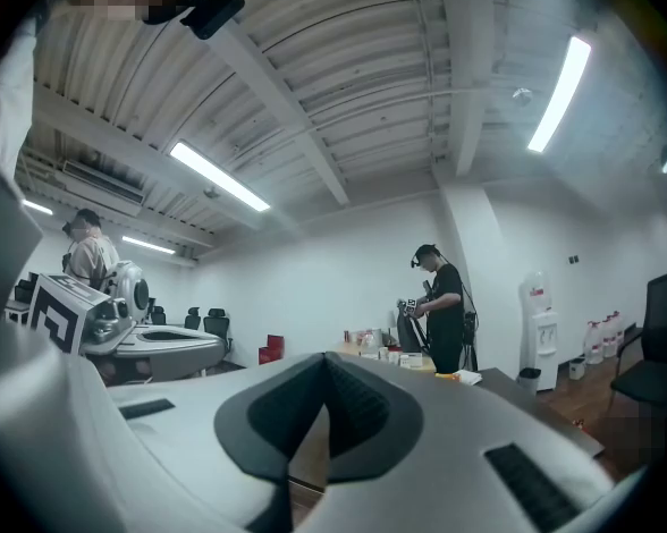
If you stretched a string from the point at x=391, y=361 straight to the point at x=378, y=336, how long would it be? Use a full sentence. The vector from the point at x=391, y=361 to the point at x=378, y=336 has a length of 1.5 feet.
How far does the point at x=329, y=238 sit from the point at x=337, y=221? Use a full sentence. The point at x=329, y=238 lies at a distance from the point at x=337, y=221 of about 0.9 feet.
depth of the point at x=329, y=238
Use a full sentence. In camera coordinates, the point at x=329, y=238 has a depth of 7.9 feet.
Estimate the distance between the camera and the point at x=391, y=361. Use a full sentence. Measured from the camera, the point at x=391, y=361 is 3.3 feet away.
